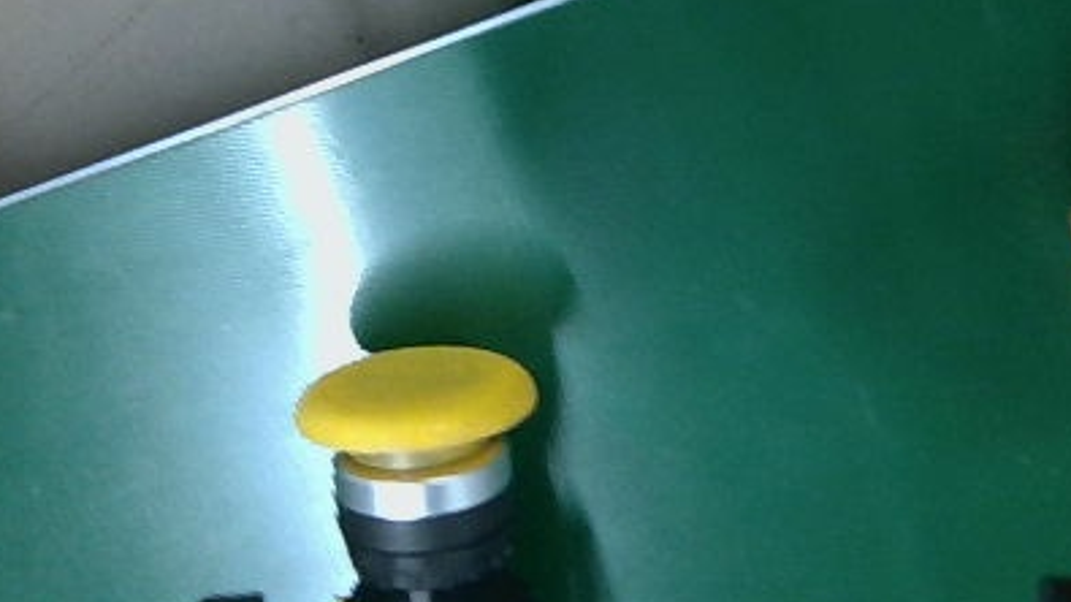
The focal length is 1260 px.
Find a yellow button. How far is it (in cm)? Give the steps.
Pixel: (427, 397)
Endpoints: (302, 401), (535, 401)
Span in pixels = 535 - 302 = 233 px
Physical span: about 3.7 cm
Depth = focal length * physical span / span in pixels = 1260 * 3.7 / 233 = 20.0 cm
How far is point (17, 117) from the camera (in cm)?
29.3
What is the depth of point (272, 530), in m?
0.223
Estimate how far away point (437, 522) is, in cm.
19.3
